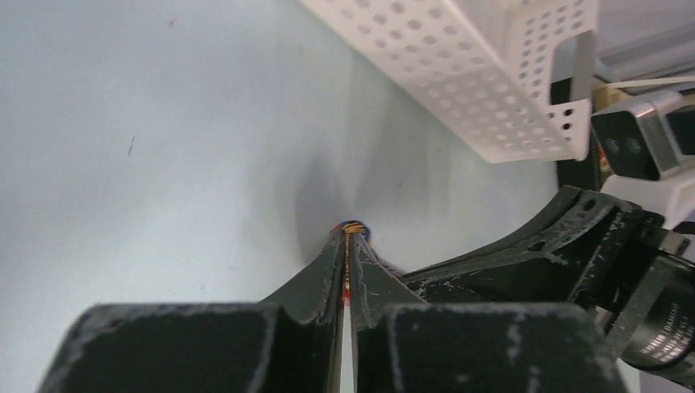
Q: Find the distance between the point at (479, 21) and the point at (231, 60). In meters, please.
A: Approx. 0.284 m
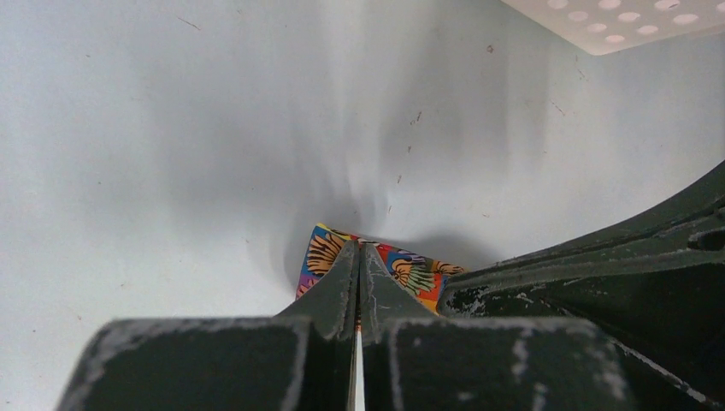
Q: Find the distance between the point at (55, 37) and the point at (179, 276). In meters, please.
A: Approx. 0.091 m
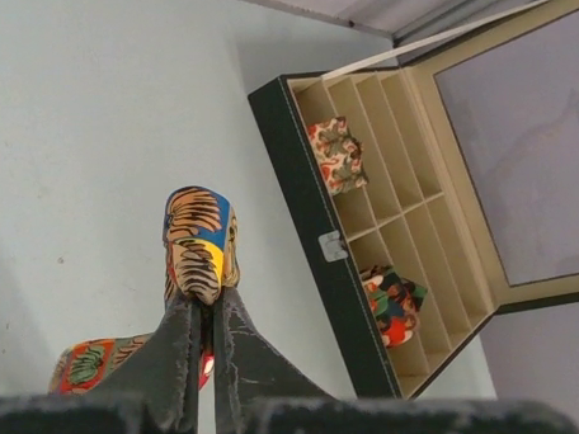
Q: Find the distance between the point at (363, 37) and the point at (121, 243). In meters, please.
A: Approx. 0.504 m
